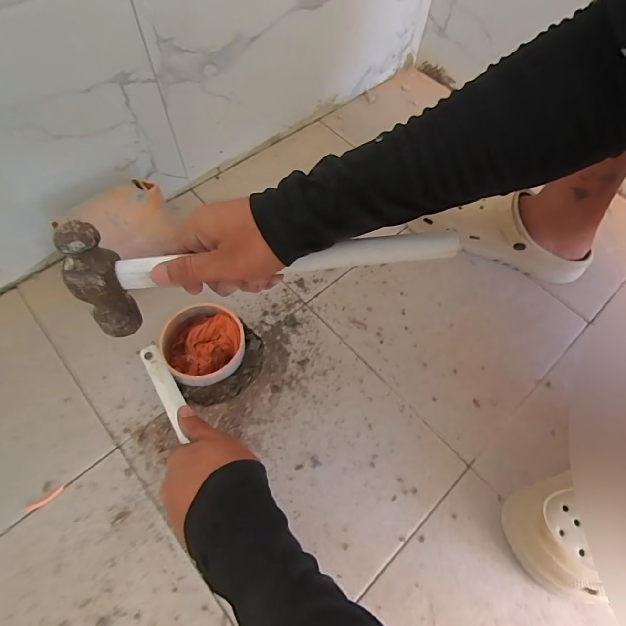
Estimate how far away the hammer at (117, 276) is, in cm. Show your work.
Edge pixels: (53, 235), (459, 251)
Physical size across the view: about 33.8 cm
Size in the image = sqrt((459 - 53)^2 + (251 - 235)^2) = 406 px
Focal length: about 380 px
Distance = focal length * physical size / size in the image = 380 * 33.8 / 406 = 31.6 cm
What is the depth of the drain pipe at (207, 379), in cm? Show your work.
Edge pixels: (159, 343), (245, 343)
Physical size across the view: about 11.8 cm
Size in the image = 245 - 159 = 86 px
Distance = focal length * physical size / size in the image = 380 * 11.8 / 86 = 52.1 cm
